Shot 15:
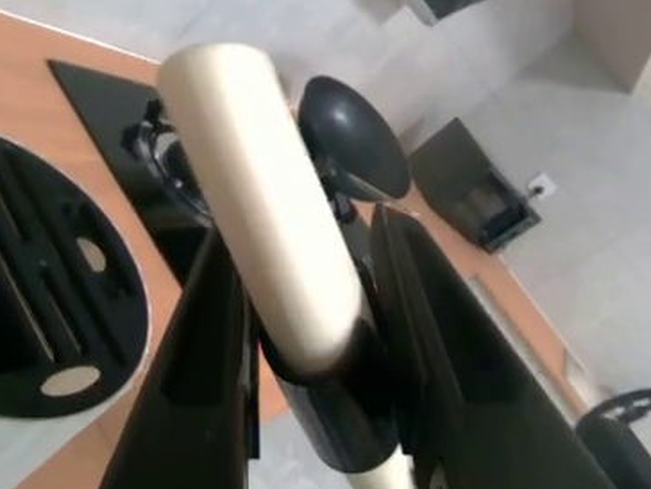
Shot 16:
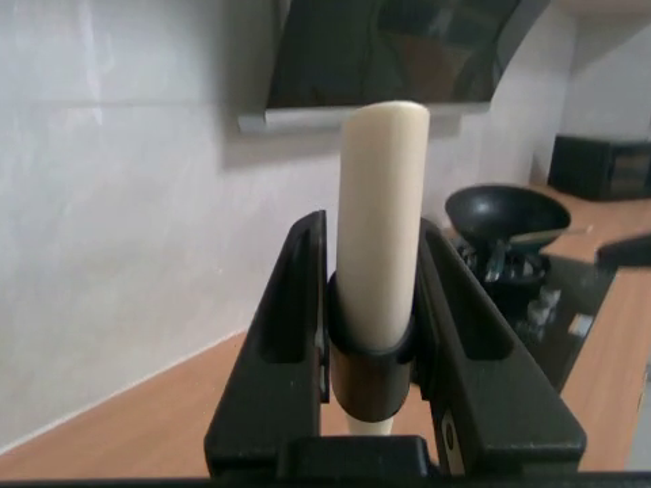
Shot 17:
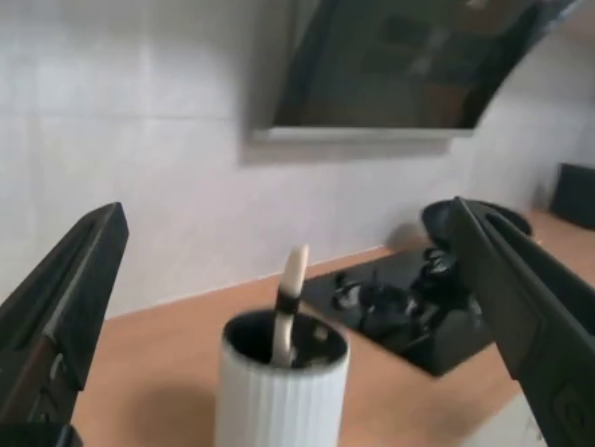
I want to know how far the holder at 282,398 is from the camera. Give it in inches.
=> 17.1 inches
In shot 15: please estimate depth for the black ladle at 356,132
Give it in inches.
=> 42.6 inches
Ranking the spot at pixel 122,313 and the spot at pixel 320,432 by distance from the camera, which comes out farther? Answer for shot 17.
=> The spot at pixel 122,313
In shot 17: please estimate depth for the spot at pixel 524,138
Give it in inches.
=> 65.3 inches
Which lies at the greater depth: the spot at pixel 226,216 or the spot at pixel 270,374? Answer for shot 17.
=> The spot at pixel 226,216
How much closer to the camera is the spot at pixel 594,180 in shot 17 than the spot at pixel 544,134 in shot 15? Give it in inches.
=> 11.3 inches
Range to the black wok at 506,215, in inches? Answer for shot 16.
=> 39.9 inches
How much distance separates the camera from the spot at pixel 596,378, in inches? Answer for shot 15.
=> 74.3 inches
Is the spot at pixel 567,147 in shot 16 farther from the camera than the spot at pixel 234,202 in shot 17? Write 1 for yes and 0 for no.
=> 1
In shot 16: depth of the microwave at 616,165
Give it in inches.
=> 56.9 inches
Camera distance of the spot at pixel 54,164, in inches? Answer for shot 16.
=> 20.0 inches
